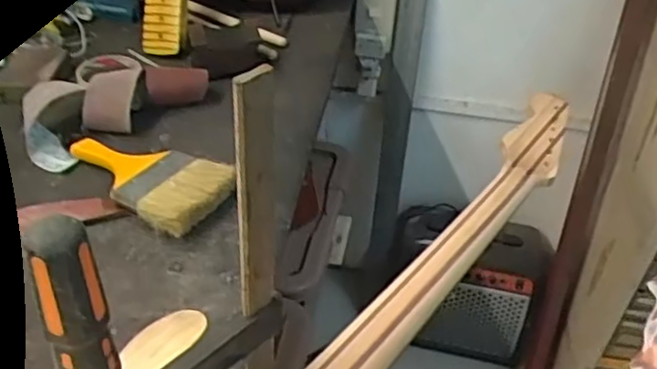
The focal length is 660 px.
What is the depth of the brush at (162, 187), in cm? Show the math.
Edges: (69, 148), (234, 190)
Real size across the line of sight ~ 18.4 cm
Apparent size = sqrt((234 - 69)**2 + (190 - 148)**2) = 170 px
Distance from the camera = focal length * real size / apparent size = 660 * 18.4 / 170 = 71.4 cm
